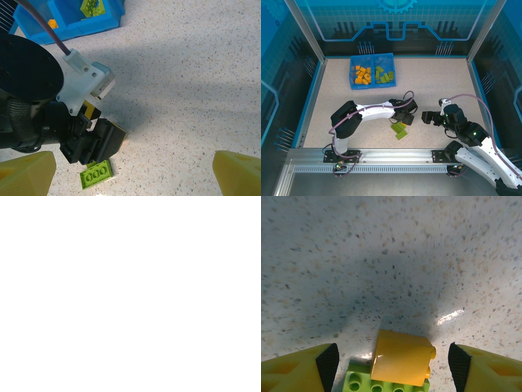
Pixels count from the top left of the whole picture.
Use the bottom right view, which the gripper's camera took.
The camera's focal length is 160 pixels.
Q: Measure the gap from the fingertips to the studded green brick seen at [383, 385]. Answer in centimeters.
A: 4.0
